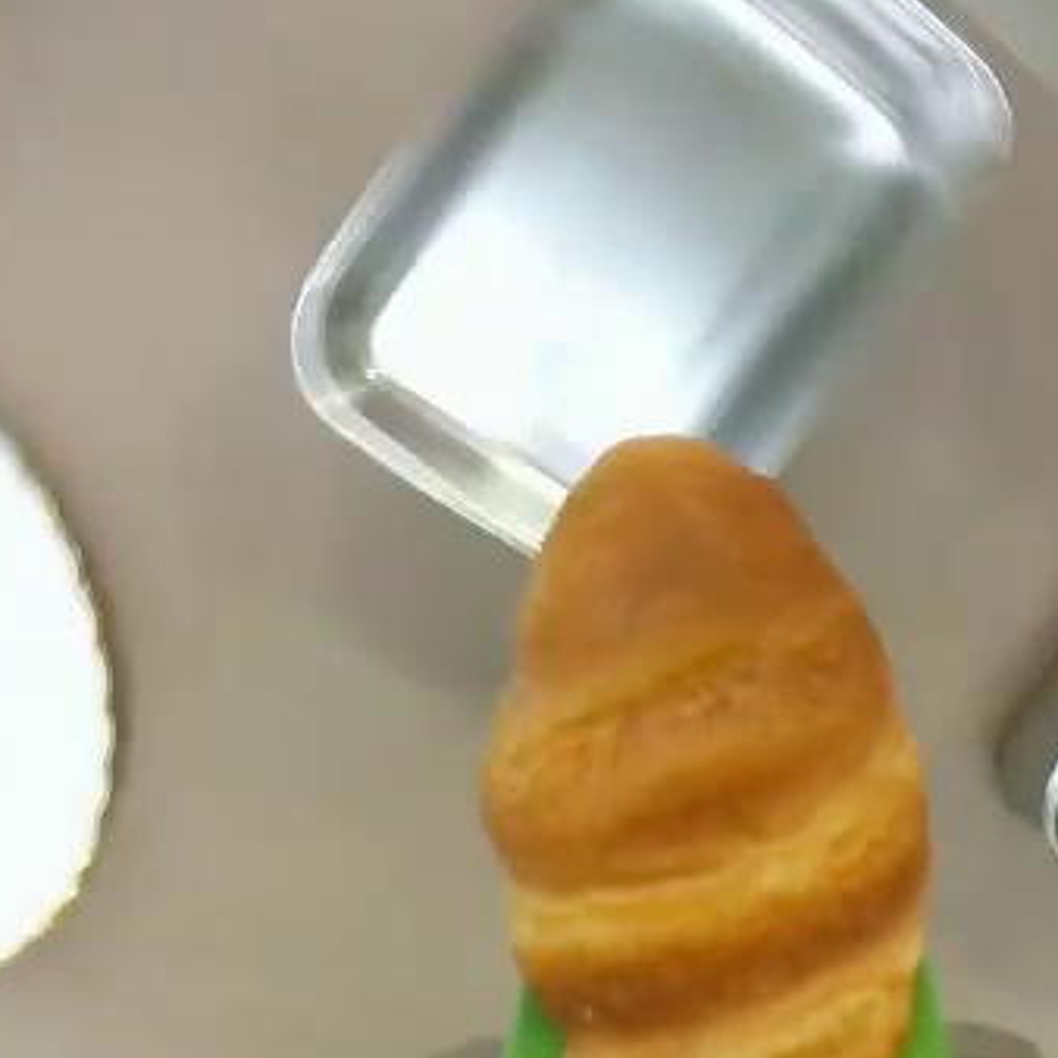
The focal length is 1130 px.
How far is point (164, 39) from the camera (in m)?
0.284
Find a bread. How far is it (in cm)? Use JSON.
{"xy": [705, 780], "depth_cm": 10.4}
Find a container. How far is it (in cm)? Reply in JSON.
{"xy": [683, 186], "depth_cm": 32.5}
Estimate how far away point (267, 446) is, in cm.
32.6
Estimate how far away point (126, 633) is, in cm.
33.3
